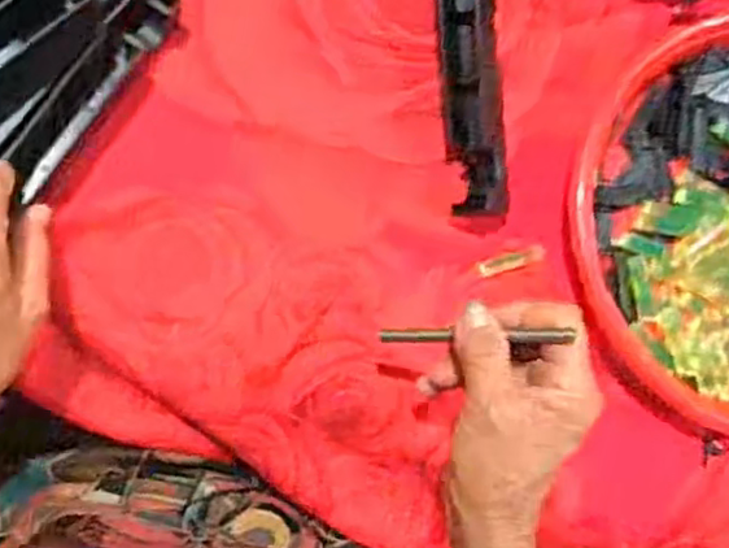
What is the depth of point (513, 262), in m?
0.467
